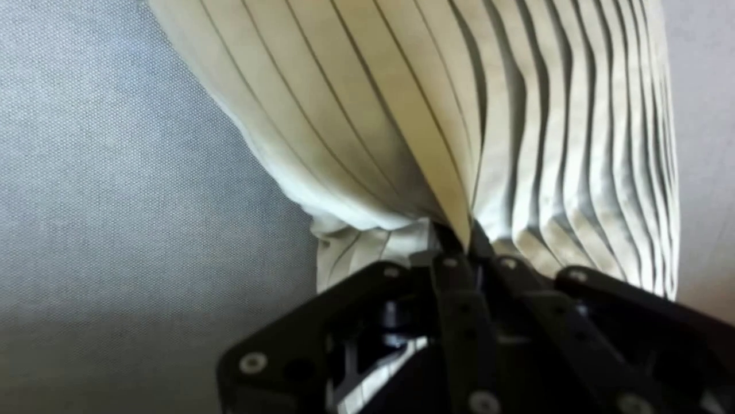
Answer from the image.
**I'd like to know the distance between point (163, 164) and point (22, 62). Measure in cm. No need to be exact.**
Looks like 8 cm.

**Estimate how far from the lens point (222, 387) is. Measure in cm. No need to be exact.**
Close to 8 cm.

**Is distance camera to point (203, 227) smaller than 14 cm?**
no

